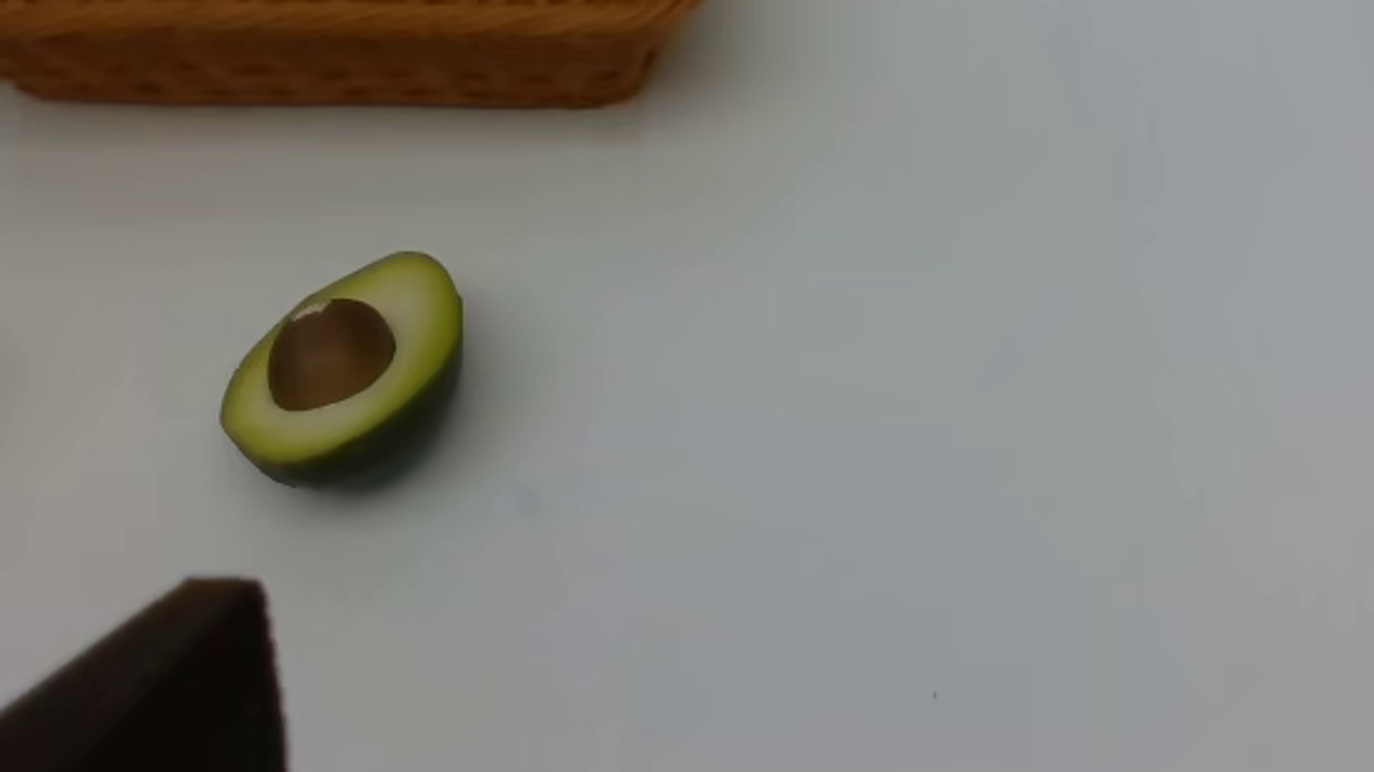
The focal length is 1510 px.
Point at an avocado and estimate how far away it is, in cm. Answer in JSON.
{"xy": [339, 364], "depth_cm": 42.8}
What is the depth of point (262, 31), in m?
0.498
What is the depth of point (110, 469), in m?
0.452
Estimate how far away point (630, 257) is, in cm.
51.5
